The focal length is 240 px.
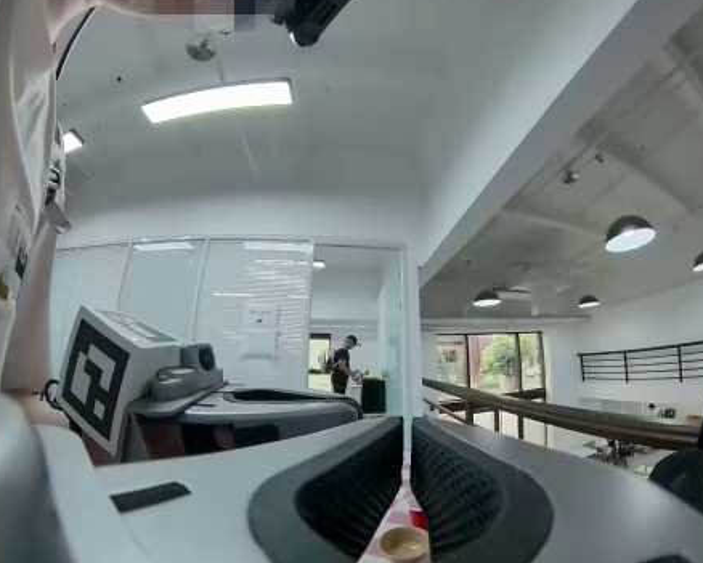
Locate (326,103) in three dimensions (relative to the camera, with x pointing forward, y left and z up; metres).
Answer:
(2.142, 0.309, 1.706)

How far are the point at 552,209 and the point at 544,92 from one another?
3.254 m

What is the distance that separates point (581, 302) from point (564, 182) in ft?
12.576

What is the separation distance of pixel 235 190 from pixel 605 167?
447.1cm

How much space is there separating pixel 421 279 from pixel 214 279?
211.9cm

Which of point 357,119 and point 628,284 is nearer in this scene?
point 357,119

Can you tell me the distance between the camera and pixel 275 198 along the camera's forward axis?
2.529 meters

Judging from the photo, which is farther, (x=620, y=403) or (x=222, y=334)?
(x=620, y=403)

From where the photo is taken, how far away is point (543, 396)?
4.614 metres

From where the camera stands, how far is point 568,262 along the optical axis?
402.3cm

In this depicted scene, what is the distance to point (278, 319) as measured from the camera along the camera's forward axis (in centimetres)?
222.0

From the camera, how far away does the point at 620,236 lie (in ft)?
4.219

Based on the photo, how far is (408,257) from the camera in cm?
233.3

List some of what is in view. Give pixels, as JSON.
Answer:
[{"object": "bowl", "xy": [403, 547]}, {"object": "thin slit", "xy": [408, 435]}]

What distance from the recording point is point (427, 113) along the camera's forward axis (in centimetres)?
206.3

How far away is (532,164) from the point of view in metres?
0.914

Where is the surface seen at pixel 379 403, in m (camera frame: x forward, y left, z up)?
(2.947, -0.317, -1.593)

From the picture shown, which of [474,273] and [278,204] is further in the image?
[474,273]
